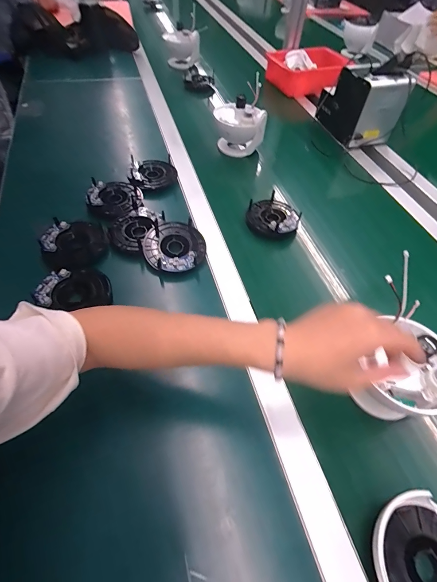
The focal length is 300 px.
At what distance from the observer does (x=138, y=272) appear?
0.506 meters

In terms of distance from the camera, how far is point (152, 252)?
0.502 metres

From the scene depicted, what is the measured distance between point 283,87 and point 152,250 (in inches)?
31.65

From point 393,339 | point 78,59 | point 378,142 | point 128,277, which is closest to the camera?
point 393,339

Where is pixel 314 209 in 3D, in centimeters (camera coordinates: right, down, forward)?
(30.2, -25.7, 95.5)

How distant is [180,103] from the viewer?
42.36 inches

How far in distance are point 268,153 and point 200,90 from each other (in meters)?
0.338

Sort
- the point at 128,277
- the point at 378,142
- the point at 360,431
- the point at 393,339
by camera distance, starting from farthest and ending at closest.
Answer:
the point at 378,142 > the point at 128,277 > the point at 360,431 > the point at 393,339

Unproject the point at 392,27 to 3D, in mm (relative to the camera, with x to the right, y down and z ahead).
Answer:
(769, -1162, 1332)

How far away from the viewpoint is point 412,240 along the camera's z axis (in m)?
0.830

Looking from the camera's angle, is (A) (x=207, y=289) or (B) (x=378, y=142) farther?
(B) (x=378, y=142)

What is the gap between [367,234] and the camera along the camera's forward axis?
2.935 feet

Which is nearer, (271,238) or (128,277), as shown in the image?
(128,277)

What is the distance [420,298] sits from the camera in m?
0.890

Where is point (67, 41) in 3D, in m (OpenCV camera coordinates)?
(-0.522, -0.862, 1.045)

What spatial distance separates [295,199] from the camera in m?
0.998

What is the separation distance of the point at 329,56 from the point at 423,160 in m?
0.547

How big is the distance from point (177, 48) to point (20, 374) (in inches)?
48.58

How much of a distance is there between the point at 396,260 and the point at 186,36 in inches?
39.58

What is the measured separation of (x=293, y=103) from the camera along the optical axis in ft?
3.321

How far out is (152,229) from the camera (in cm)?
51.6

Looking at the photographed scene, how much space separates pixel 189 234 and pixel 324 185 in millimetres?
559

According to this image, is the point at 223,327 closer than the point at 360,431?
Yes
